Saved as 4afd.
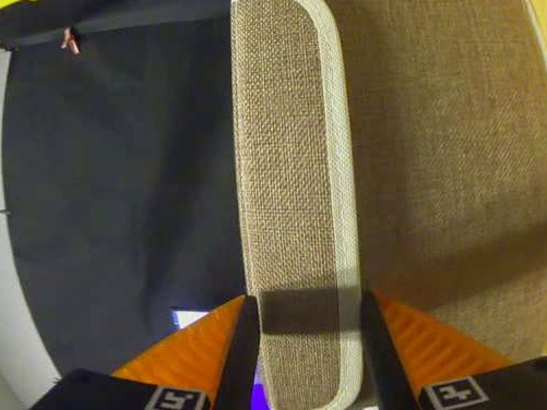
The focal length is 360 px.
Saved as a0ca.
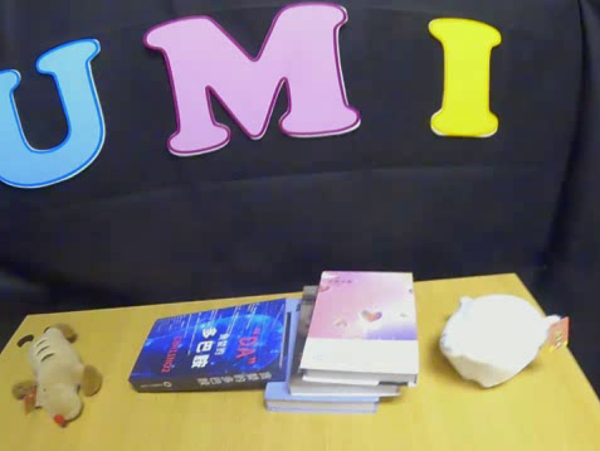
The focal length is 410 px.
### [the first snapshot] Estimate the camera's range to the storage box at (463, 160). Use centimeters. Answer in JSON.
{"result_cm": 15.7}

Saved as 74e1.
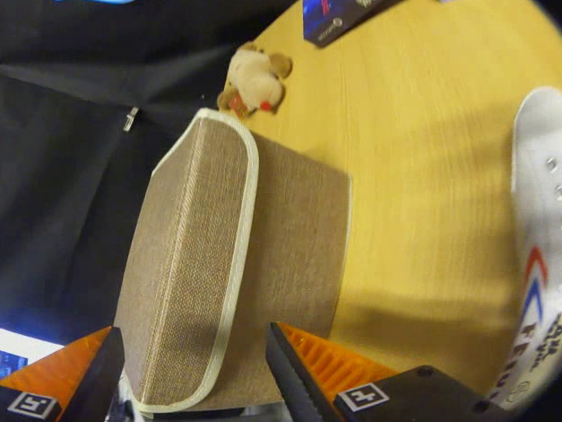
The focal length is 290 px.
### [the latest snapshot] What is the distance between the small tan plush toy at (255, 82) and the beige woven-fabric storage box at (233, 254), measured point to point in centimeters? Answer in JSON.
{"result_cm": 40.7}

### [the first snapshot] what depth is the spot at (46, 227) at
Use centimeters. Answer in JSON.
{"result_cm": 126.1}

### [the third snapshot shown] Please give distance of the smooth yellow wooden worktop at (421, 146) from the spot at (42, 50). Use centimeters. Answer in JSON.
{"result_cm": 130.7}

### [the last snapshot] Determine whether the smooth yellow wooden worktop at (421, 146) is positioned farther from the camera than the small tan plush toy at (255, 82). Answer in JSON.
{"result": false}

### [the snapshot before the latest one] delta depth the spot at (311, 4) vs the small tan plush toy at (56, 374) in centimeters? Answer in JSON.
{"result_cm": 9.1}

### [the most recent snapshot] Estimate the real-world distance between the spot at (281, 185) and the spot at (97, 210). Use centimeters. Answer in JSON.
{"result_cm": 94.7}

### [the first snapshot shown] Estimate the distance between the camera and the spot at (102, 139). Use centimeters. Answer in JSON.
{"result_cm": 118.2}

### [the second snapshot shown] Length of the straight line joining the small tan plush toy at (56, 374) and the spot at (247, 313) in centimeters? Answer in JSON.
{"result_cm": 37.6}

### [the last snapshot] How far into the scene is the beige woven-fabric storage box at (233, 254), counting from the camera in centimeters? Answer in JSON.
{"result_cm": 22.5}

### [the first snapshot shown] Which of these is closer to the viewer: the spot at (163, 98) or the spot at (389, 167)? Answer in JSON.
{"result": "spot at (389, 167)"}

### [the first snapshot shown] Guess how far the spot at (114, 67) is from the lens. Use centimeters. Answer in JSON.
{"result_cm": 115.0}

